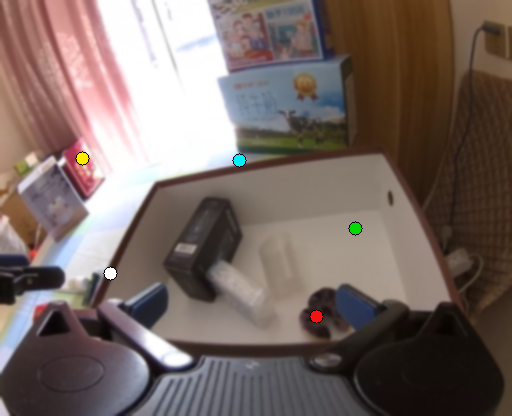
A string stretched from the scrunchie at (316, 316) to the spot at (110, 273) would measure 24.0cm.
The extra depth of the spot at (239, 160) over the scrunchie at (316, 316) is 37.1cm.
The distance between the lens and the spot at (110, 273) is 26.3cm.
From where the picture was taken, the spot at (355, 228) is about 37.4cm away.
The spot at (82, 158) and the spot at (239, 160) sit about 49.8cm from each other.
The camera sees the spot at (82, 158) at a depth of 65.5cm.
